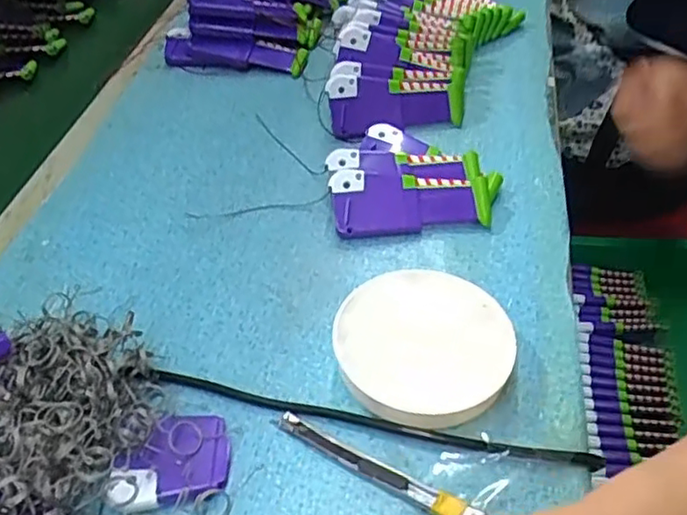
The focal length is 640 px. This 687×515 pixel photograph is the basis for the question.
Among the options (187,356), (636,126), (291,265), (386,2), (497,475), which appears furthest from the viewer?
(386,2)

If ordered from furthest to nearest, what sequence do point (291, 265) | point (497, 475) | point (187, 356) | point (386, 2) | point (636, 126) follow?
point (386, 2) → point (636, 126) → point (291, 265) → point (187, 356) → point (497, 475)

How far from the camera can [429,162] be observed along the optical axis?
51.3 cm

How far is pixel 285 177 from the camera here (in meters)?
0.536

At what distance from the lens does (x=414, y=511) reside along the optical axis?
34.0 centimetres

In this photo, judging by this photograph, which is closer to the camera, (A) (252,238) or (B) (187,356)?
(B) (187,356)

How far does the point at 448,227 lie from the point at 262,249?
0.140 m

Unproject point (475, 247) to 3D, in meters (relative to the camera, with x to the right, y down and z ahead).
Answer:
(0.098, -0.008, 0.474)

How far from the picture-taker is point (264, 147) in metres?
0.560

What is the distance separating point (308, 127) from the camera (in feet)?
1.906

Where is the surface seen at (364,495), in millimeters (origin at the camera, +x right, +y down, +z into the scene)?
(12, 129, 348)

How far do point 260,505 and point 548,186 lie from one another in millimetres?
335

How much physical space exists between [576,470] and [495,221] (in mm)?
202

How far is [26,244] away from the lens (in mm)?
482

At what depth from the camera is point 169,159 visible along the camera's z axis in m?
0.550

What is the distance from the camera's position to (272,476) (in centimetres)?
35.9

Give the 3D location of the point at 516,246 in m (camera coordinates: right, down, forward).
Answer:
(0.129, -0.008, 0.475)

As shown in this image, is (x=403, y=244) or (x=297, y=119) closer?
(x=403, y=244)

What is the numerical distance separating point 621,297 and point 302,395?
0.525 metres

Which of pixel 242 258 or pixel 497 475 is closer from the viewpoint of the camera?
pixel 497 475

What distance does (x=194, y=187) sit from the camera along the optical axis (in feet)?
1.730

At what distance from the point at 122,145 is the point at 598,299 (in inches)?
21.86
